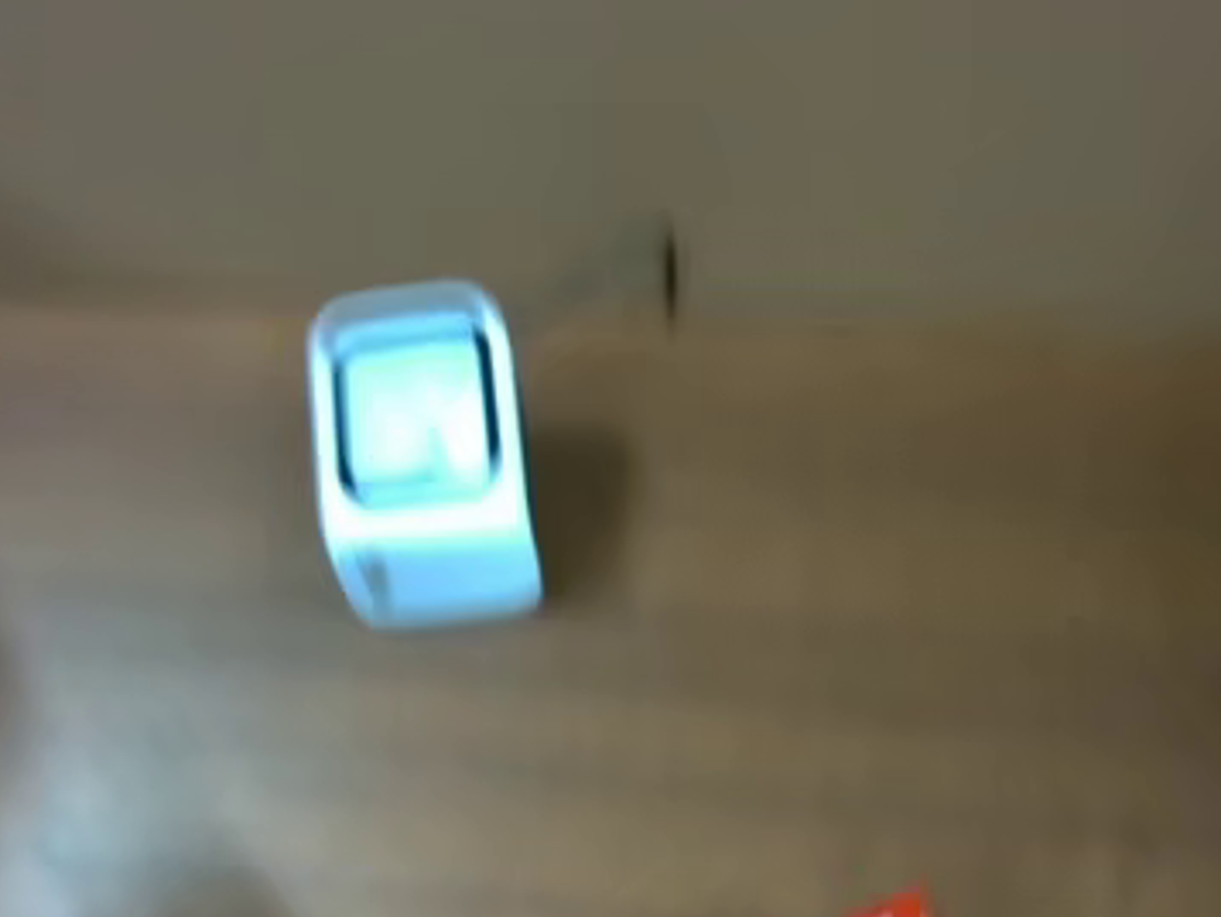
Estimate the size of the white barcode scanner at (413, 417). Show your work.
Physical span: about 15.2 cm
Edge pixels: (398, 290), (440, 626)
Apparent span = sqrt((440 - 398)^2 + (626 - 290)^2) = 339 px
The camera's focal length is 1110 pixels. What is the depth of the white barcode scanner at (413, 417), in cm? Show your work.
Depth = focal length * physical span / apparent span = 1110 * 15.2 / 339 = 49.8 cm
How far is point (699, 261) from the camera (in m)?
0.580
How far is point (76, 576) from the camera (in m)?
0.542
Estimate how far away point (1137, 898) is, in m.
0.433
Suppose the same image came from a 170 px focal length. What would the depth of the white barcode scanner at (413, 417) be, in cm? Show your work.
Depth = focal length * physical span / apparent span = 170 * 15.2 / 339 = 7.6 cm
